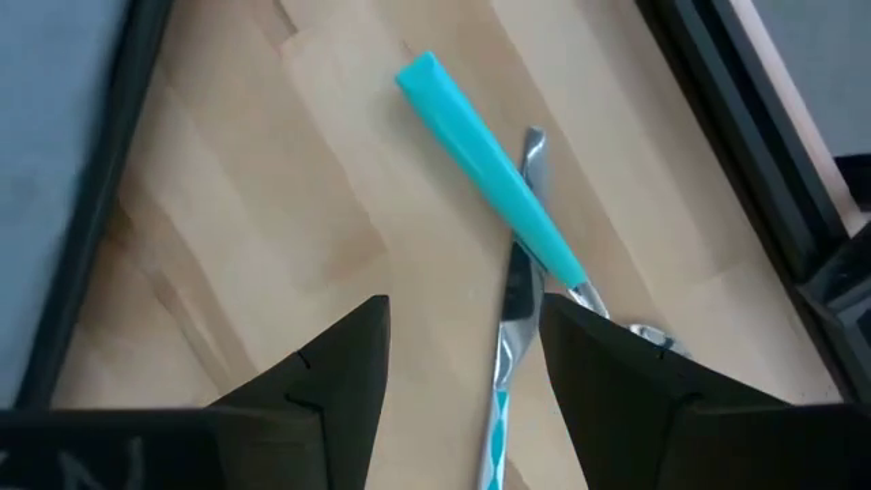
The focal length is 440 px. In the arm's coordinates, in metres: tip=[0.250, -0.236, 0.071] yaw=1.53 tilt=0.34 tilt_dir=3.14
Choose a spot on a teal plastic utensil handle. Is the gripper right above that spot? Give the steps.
Teal plastic utensil handle: pixel (433, 94)
Going straight down, the gripper lands at: (460, 281)
Error right in the image ≈ -0.012 m
Error up in the image ≈ 0.075 m
Image right, in the arm's axes = (cos(yaw), sin(yaw)) = (cos(1.53), sin(1.53)) = (0.041, 0.999)
Image up, in the arm's axes = (-sin(yaw), cos(yaw)) = (-0.999, 0.041)
Move = error right * image right + error up * image up = -0.012 * (0.041, 0.999) + 0.075 * (-0.999, 0.041) = (-0.075, -0.009) m
Goal = tip + move = (0.250, -0.236) + (-0.075, -0.009) = (0.175, -0.245) m
Distance to move = sqrt((-0.075)^2 + (-0.009)^2) = 0.076 m
Lined up (within 0.02 m)? 0.076 >= 0.02, so no
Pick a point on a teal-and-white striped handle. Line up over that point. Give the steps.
Teal-and-white striped handle: pixel (487, 470)
Going straight down, the gripper lands at: (460, 281)
Error right in the image ≈ 0.013 m
Error up in the image ≈ -0.086 m
Image right, in the arm's axes = (cos(yaw), sin(yaw)) = (cos(1.53), sin(1.53)) = (0.041, 0.999)
Image up, in the arm's axes = (-sin(yaw), cos(yaw)) = (-0.999, 0.041)
Move = error right * image right + error up * image up = 0.013 * (0.041, 0.999) + (-0.086) * (-0.999, 0.041) = (0.086, 0.009) m
Goal = tip + move = (0.250, -0.236) + (0.086, 0.009) = (0.336, -0.227) m
Distance to move = sqrt(0.086^2 + 0.009^2) = 0.086 m
Lined up to begin with (within 0.02 m)? 0.086 >= 0.02, so no
